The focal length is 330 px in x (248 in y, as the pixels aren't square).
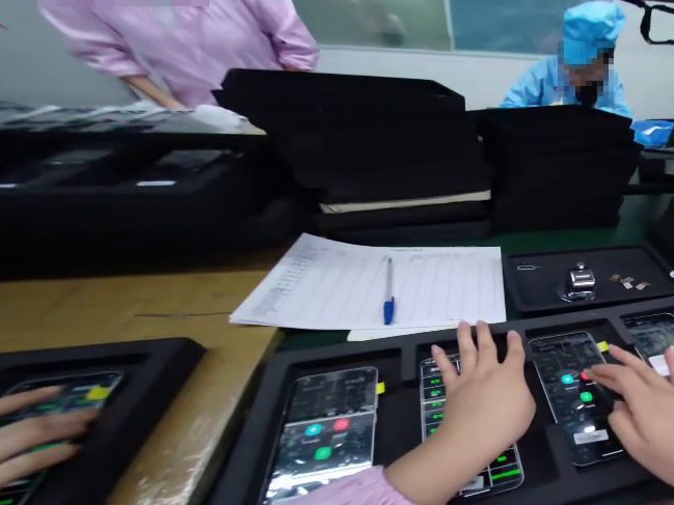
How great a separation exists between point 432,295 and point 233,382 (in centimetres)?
22.2

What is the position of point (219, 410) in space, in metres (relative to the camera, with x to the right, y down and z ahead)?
(-0.098, 0.191, 0.392)

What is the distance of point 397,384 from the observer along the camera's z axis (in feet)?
1.106

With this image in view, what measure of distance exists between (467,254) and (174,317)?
35.6 centimetres

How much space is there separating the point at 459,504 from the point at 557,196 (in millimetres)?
561

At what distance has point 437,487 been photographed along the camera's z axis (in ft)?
0.614

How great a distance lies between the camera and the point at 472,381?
10.05 inches

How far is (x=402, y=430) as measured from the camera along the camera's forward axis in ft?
0.971

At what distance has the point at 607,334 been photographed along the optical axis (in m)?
0.281

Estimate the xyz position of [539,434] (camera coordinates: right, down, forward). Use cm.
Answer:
(14.2, 20.3, 22.7)

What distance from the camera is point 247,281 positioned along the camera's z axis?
1.942 feet

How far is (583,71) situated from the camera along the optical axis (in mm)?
965

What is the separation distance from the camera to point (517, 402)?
22.0 centimetres

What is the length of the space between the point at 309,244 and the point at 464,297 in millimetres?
258

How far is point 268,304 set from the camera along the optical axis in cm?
49.6

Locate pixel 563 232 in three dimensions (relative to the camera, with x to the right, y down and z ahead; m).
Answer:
(0.374, -0.066, 0.542)
